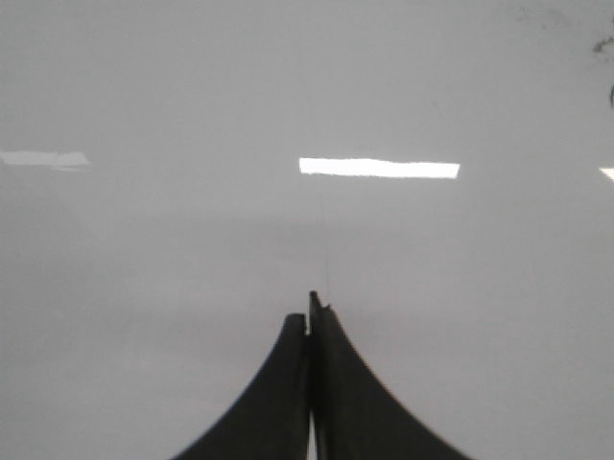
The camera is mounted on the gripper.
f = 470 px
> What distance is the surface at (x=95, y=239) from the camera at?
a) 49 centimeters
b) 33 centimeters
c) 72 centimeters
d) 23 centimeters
b)
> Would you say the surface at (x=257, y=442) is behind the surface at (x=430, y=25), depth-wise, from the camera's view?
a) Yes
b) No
b)
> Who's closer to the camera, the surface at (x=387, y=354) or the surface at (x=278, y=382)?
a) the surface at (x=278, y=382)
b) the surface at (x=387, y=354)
a)
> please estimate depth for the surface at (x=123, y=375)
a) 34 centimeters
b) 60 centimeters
a)
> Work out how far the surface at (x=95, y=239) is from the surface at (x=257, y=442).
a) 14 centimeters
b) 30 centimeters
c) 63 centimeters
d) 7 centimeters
b)
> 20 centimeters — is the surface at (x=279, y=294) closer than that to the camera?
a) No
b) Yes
a)
